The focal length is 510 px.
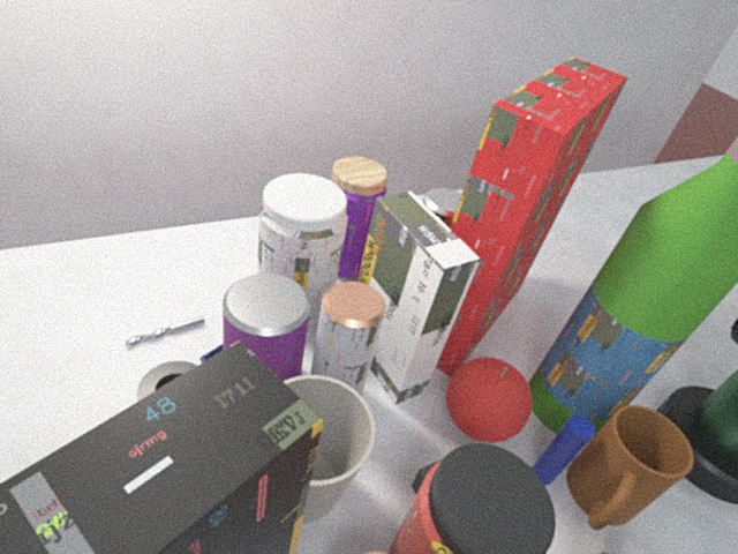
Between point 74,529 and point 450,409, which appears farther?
point 450,409

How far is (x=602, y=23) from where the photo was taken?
0.96 m

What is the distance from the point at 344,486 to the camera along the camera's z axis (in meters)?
0.37

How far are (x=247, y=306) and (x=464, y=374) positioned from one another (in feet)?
0.68

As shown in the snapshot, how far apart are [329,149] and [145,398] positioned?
0.69 meters

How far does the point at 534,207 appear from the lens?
411mm

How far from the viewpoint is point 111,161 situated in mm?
720

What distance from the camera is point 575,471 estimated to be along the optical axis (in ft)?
1.53

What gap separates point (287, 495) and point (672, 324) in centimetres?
31.9

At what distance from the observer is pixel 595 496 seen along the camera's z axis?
1.454 feet

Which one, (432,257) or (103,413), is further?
(103,413)

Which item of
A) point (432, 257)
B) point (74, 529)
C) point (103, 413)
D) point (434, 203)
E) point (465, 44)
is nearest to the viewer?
point (74, 529)

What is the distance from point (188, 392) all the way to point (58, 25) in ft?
1.83

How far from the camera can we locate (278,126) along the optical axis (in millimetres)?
801

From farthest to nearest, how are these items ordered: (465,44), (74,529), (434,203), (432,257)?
(465,44) > (434,203) > (432,257) > (74,529)

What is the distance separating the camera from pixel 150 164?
749 millimetres

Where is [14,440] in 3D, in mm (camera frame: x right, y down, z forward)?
(-290, 133, 417)

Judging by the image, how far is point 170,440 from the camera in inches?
9.02

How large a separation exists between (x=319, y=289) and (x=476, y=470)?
0.26m

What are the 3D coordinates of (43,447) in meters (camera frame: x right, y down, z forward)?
(-0.266, 0.139, 0.417)

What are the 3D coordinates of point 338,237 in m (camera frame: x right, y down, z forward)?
(-0.030, -0.038, 0.494)

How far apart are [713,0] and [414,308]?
1.09m

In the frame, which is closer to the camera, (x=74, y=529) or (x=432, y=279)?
(x=74, y=529)
